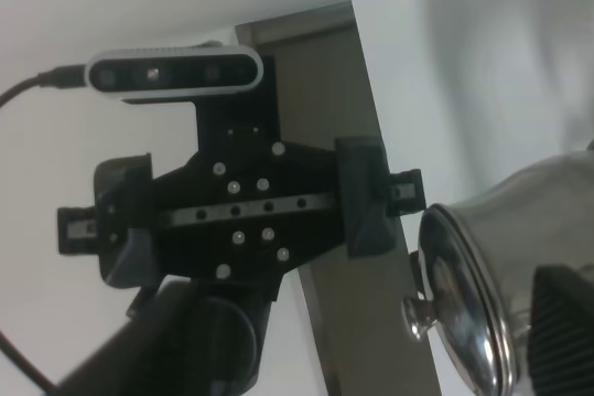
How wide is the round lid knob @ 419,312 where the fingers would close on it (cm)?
1.2 centimeters

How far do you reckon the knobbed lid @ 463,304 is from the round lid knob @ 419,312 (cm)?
2.2 centimeters

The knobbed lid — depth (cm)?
23.4 centimeters

